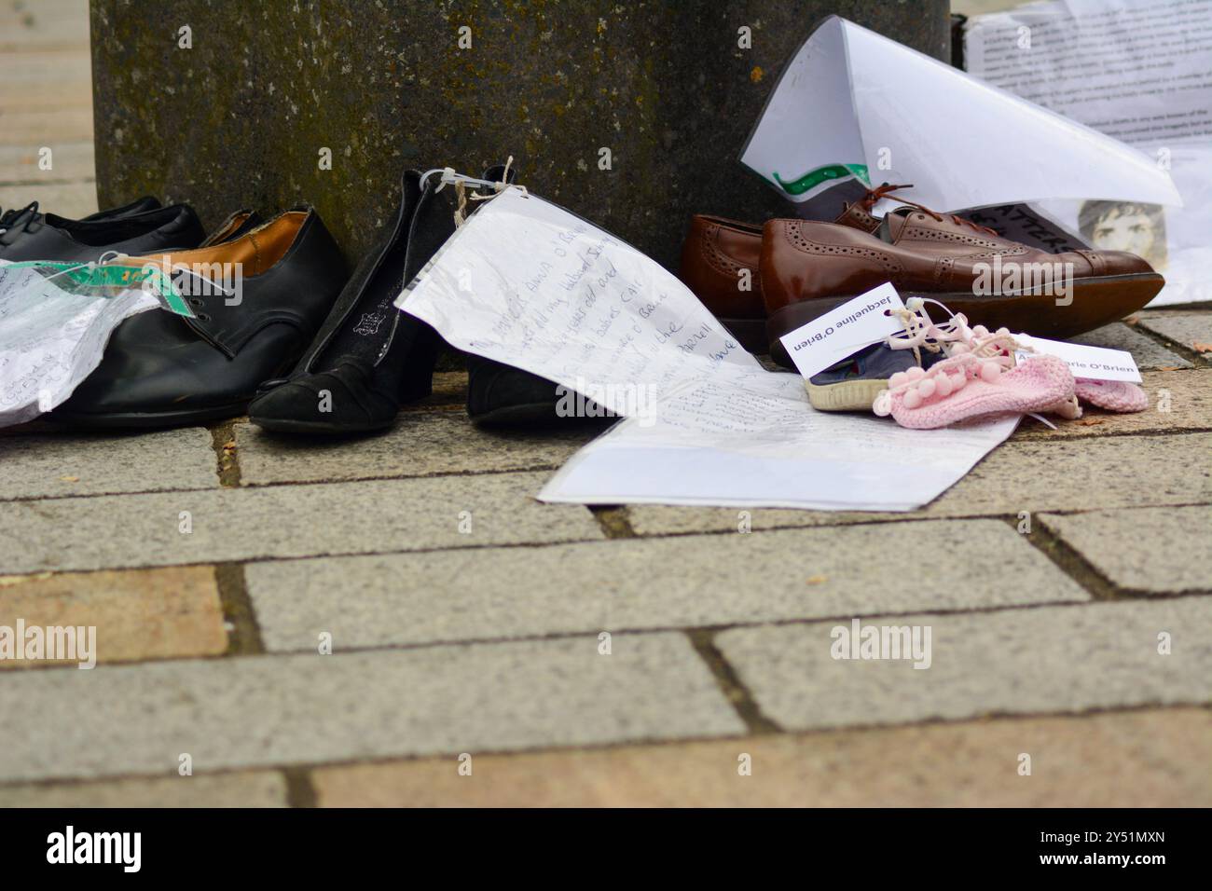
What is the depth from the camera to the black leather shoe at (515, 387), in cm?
211.5
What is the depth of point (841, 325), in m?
2.23
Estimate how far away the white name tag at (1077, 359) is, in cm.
219.1
